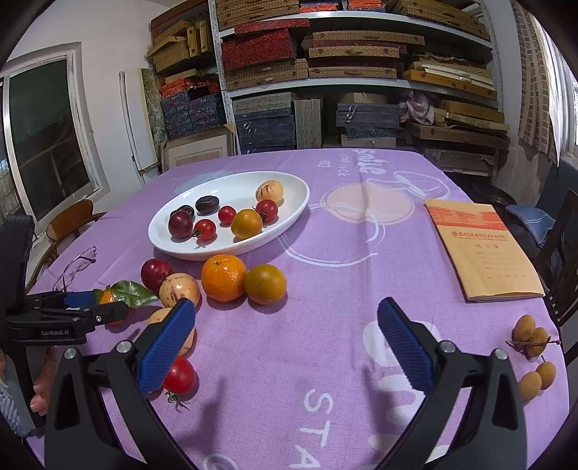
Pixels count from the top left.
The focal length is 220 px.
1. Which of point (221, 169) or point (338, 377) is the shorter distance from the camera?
Point (338, 377).
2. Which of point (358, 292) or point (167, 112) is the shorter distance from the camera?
Point (358, 292).
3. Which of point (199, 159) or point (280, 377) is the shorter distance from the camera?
Point (280, 377).
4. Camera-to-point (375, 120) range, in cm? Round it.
114 cm.
